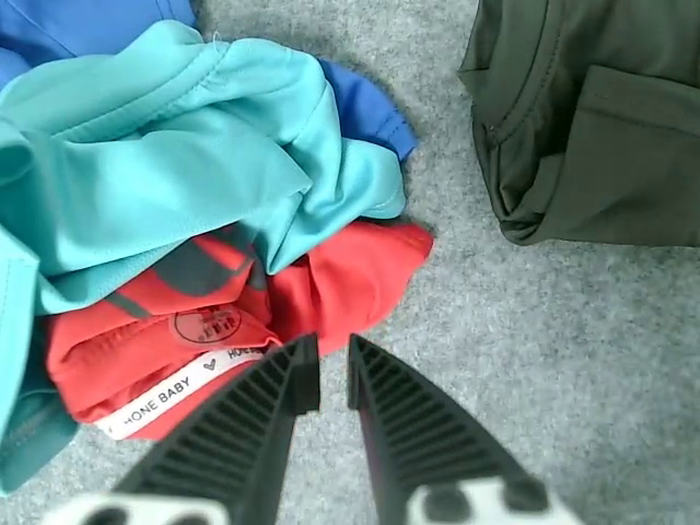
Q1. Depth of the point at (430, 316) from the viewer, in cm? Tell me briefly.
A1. In this image, the depth of the point at (430, 316) is roughly 25.4 cm.

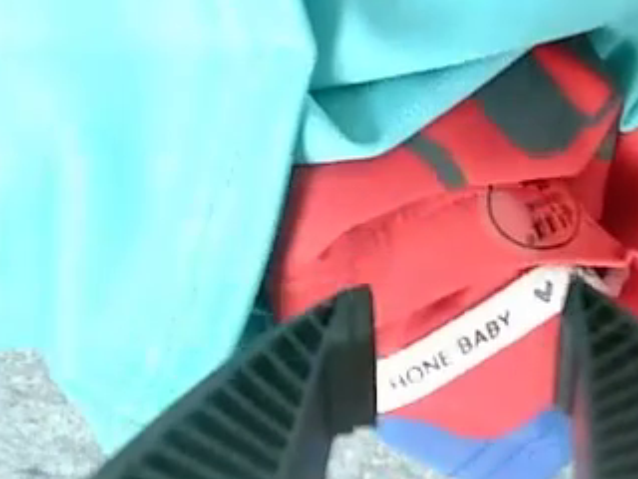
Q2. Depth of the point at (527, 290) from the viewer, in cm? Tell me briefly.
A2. In this image, the depth of the point at (527, 290) is roughly 17.3 cm.

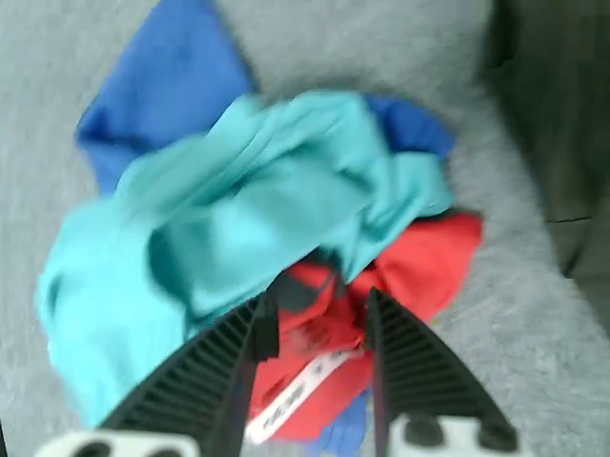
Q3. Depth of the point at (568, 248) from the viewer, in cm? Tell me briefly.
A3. In this image, the depth of the point at (568, 248) is roughly 23.3 cm.

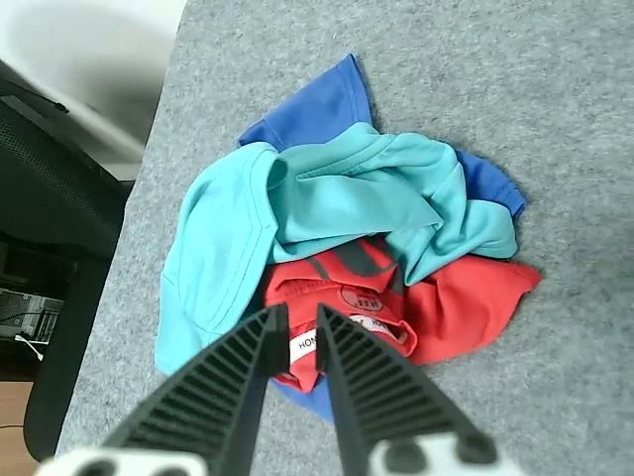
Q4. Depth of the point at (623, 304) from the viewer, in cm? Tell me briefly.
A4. In this image, the depth of the point at (623, 304) is roughly 25.9 cm.

